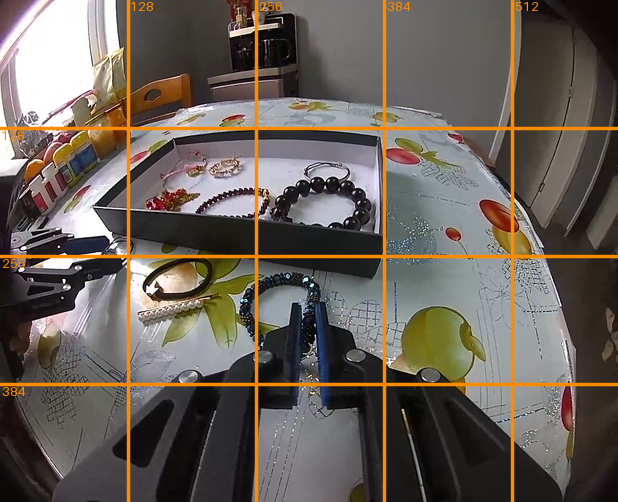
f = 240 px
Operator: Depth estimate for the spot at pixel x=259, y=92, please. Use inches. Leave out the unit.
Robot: 36.2
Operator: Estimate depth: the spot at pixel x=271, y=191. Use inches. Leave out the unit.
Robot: 9.1
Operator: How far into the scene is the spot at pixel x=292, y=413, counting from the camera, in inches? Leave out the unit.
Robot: 4.1
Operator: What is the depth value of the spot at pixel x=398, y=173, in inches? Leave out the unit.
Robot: 10.2
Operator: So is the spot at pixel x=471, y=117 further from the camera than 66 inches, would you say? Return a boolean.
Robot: False
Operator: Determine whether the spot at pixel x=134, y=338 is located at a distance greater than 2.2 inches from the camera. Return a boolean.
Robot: True
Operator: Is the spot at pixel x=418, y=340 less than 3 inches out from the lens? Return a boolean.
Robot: False
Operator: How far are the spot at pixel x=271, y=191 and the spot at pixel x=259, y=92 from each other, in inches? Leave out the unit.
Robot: 39.2
